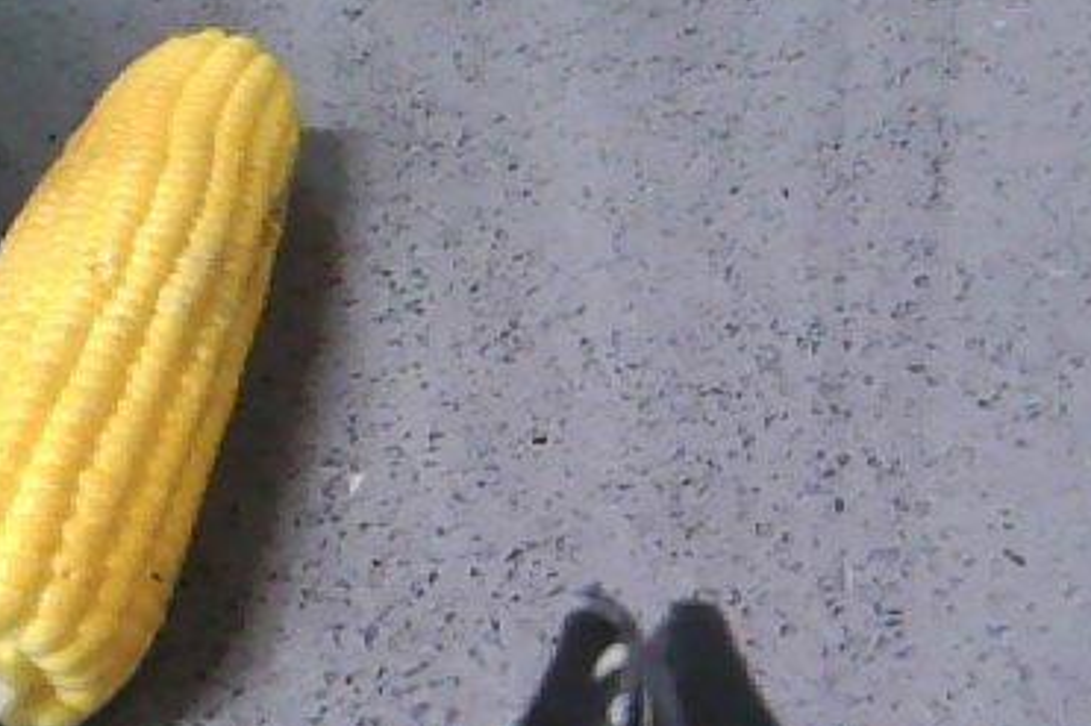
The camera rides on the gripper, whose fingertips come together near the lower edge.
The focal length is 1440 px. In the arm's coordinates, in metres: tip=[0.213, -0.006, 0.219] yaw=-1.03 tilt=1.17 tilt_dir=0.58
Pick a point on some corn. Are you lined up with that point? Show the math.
Corn: at (19, 530)
Spot straight below the gripper: below the image
Error right in the image ≈ -0.098 m
Error up in the image ≈ 0.073 m
Image right, in the arm's axes = (cos(yaw), sin(yaw)) = (cos(-1.03), sin(-1.03)) = (0.515, -0.857)
Image up, in the arm's axes = (-sin(yaw), cos(yaw)) = (0.857, 0.515)
Move = error right × image right + error up × image up = -0.098 × (0.515, -0.857) + 0.073 × (0.857, 0.515) = (0.012, 0.122) m
Target = tip + move = (0.213, -0.006) + (0.012, 0.122) = (0.225, 0.116) m
Length of the move = √(0.012² + 0.122²) = 0.123 m
Lined up (within 0.02 m)? 0.123 ≥ 0.02, so no
